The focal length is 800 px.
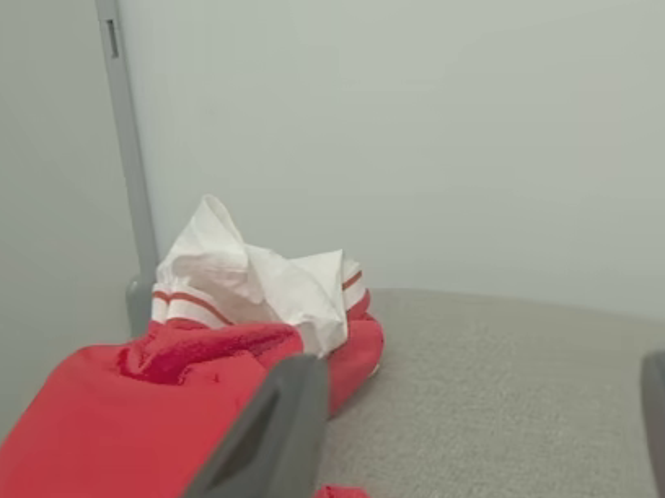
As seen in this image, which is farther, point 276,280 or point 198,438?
point 276,280

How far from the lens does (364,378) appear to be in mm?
437

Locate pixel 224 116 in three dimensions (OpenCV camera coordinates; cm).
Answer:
(-10.6, -13.6, 87.7)

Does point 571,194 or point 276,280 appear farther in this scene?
point 571,194

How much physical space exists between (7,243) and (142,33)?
25.5cm

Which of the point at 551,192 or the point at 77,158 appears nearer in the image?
the point at 551,192

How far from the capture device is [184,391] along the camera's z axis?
32.4 cm

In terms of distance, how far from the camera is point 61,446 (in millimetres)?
311

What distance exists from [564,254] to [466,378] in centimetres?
32.4

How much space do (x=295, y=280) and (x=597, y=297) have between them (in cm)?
40.0

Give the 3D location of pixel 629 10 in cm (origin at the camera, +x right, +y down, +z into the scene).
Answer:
(24.2, -19.9, 63.7)

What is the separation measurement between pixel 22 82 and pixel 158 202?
0.201 m

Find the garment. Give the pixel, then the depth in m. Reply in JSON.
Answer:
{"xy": [79, 495], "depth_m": 0.286}

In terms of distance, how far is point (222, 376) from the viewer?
0.329 metres

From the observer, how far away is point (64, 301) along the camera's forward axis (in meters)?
0.875

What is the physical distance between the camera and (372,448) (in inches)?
15.26

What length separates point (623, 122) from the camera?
0.666 metres

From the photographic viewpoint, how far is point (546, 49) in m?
0.682
